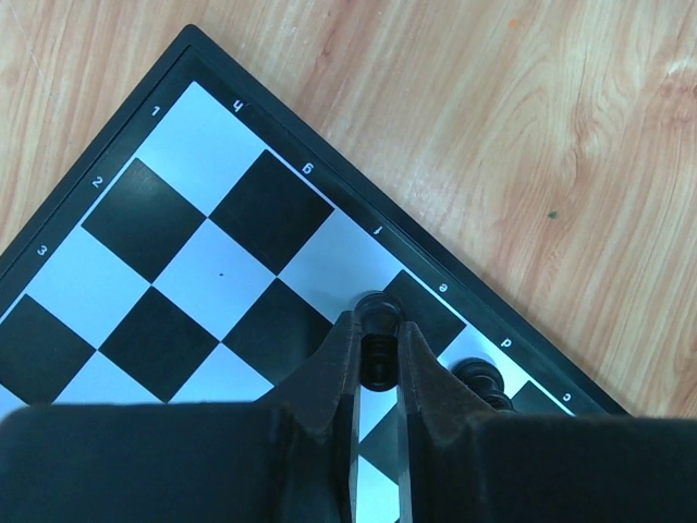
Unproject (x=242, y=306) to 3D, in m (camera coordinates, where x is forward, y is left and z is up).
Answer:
(0.171, 0.038, -0.016)

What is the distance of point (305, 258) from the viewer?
0.17 meters

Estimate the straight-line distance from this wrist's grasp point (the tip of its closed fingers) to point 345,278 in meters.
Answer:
0.03

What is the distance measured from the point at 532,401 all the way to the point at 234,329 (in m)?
0.11

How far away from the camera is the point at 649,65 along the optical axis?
0.17 metres

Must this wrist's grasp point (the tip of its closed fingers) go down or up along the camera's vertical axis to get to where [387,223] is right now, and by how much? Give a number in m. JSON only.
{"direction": "up", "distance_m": 0.033}

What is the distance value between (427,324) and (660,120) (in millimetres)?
121

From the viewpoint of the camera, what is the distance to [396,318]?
15.3 centimetres

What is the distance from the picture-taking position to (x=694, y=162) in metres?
0.17

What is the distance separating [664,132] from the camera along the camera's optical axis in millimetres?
174

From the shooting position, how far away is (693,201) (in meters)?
0.18

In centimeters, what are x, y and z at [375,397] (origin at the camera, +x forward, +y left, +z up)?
(17.3, -1.0, -5.0)

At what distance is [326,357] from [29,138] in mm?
155

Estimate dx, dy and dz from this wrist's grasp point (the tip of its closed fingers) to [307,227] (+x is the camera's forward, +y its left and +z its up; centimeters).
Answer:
(1.8, 2.4, 3.2)

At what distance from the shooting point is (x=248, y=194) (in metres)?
0.17

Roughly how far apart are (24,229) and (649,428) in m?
0.20

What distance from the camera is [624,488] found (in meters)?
0.03

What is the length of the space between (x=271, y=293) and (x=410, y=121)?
8.2 centimetres

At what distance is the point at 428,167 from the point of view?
0.18 m

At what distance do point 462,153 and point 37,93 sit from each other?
16.0 cm

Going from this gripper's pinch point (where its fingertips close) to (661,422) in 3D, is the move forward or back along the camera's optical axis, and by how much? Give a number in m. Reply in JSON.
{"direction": "back", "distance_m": 0.117}

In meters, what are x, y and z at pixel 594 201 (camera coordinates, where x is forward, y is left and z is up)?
(0.178, -0.097, 0.024)
